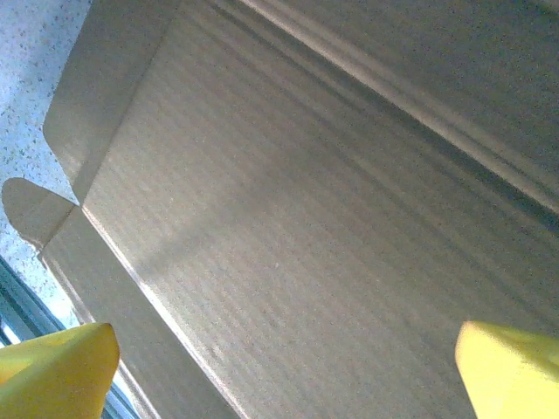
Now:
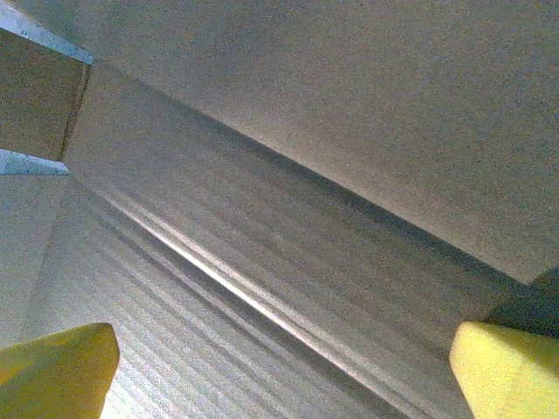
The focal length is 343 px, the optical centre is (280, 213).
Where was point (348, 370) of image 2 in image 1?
[340, 60]
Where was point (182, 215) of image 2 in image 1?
out of view
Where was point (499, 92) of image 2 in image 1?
out of view
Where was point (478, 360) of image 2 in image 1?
on the gripper
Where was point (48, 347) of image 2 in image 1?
on the gripper
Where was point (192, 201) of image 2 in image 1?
out of view
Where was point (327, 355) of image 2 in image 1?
[325, 53]
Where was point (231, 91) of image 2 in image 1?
out of view
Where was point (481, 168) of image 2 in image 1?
out of view
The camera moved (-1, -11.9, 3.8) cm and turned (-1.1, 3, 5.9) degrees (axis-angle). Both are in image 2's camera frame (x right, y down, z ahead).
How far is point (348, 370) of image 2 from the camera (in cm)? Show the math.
Match in image 1: (340, 60)
Lens distortion: small
Without the rotation = (340, 60) rotated by (1.1, -3, -5.9) degrees = (306, 49)
Disparity in y = 49 - 370 = -321 px
Pixels from centre = 49 - 213 = -164 px
Depth = (focal length · move down - pixels from centre · move ahead) / disparity = (343 · (-11.9) - (-164) · 3.8) / (-321) = (-4081.7 - (-623.2)) / (-321) = -3458.5 / (-321) = 10.8 cm
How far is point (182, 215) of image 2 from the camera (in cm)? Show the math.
Match in image 1: out of view, so can't triangulate
Estimated depth ≈ 12.8 cm
